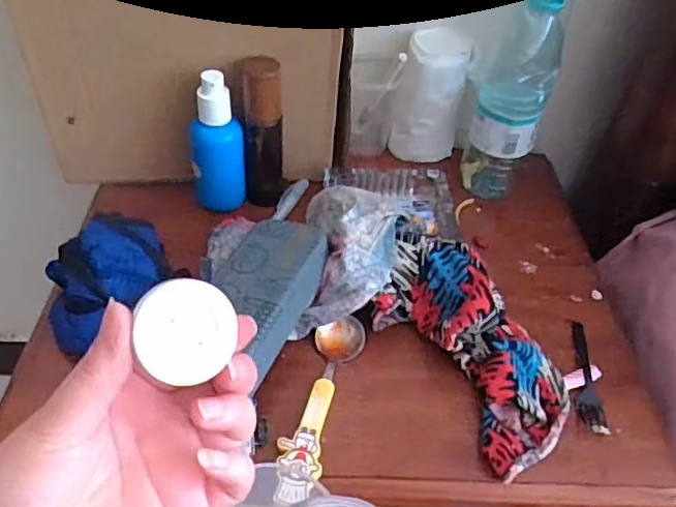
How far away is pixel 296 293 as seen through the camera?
17.47 inches

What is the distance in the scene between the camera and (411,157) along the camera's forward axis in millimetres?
655

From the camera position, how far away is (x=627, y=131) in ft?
1.89

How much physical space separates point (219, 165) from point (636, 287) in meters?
0.42

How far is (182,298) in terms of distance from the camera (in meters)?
0.23

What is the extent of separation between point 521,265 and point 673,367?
153mm

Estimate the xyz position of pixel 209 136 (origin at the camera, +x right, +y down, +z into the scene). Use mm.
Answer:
(-113, -103, 526)

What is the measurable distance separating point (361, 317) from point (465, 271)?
0.09 metres

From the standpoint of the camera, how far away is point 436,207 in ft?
1.88

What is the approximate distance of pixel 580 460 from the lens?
0.43 meters

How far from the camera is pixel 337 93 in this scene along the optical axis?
0.55 meters

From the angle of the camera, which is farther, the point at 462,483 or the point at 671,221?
the point at 671,221

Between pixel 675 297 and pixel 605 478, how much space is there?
211 millimetres

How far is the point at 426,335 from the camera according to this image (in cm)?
48.9

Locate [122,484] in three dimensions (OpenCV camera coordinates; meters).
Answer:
(-0.090, 0.097, 0.251)

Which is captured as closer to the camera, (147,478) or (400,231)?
(147,478)

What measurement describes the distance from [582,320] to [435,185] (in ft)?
0.60

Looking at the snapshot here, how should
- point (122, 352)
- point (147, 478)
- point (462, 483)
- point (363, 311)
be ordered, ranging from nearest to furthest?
point (122, 352)
point (147, 478)
point (462, 483)
point (363, 311)

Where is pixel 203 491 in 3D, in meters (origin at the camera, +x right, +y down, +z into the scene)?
(-0.058, 0.102, 0.257)

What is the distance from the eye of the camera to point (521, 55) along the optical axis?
51.7 centimetres

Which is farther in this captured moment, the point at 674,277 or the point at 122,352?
the point at 674,277

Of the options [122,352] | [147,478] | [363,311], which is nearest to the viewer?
[122,352]

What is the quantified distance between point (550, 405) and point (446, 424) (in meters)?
0.08
